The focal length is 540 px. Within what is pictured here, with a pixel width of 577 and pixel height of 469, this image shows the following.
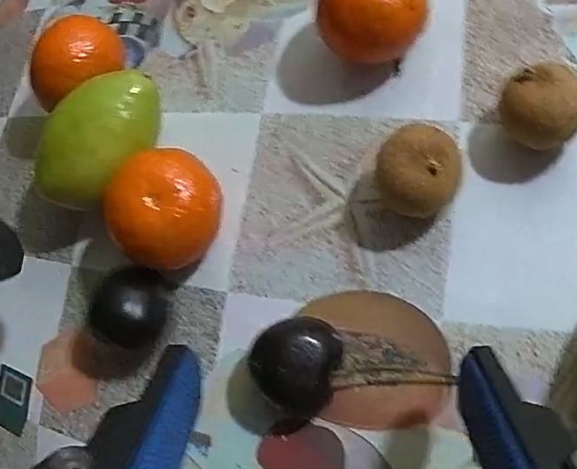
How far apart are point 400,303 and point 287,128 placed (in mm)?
69

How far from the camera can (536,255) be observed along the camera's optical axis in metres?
0.142

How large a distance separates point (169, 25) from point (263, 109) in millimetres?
63

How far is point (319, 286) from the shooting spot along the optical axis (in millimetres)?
160

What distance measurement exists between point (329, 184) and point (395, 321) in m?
0.047

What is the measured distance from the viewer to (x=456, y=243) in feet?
0.493

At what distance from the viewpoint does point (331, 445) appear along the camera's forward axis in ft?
0.479

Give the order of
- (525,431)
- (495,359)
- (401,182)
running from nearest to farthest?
(525,431)
(495,359)
(401,182)

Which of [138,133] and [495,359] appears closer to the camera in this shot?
[495,359]

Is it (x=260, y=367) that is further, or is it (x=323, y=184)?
(x=323, y=184)

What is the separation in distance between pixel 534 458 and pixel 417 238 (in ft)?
0.287

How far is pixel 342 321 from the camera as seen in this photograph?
0.508ft

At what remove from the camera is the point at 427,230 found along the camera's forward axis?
0.154 m

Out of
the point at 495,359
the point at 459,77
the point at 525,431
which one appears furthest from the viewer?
the point at 459,77

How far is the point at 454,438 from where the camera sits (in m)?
0.137

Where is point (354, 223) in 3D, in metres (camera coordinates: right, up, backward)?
(0.020, 0.003, -0.161)

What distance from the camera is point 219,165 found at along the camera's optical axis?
181 millimetres

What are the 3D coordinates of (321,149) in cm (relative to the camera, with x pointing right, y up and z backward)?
(1.0, 2.7, -17.1)

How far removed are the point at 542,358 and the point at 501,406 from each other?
5.6 centimetres

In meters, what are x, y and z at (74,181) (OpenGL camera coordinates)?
(-0.069, 0.016, -0.163)

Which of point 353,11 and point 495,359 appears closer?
point 495,359

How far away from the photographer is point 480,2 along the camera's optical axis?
16.6cm

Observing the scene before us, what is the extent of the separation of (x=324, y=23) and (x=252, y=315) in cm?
9.2
